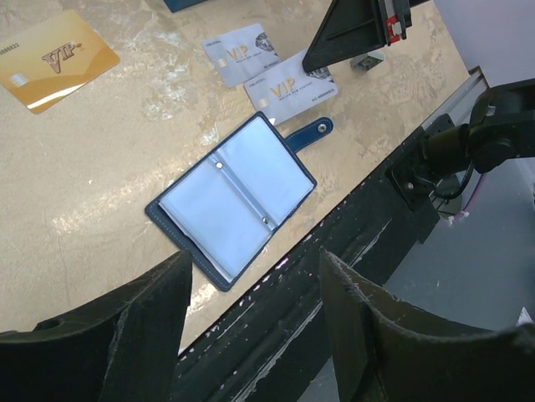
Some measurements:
### From the camera's view, is it untrue that the gold card at (54, 58) is not to the left of the silvery VIP card at (242, 54)? Format: JSON
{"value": "yes"}

### If the camera photo were rotated 360 degrees, which side of the gold card at (54, 58) would the silvery VIP card at (242, 54) appear on: left or right? Format: JSON
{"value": "right"}

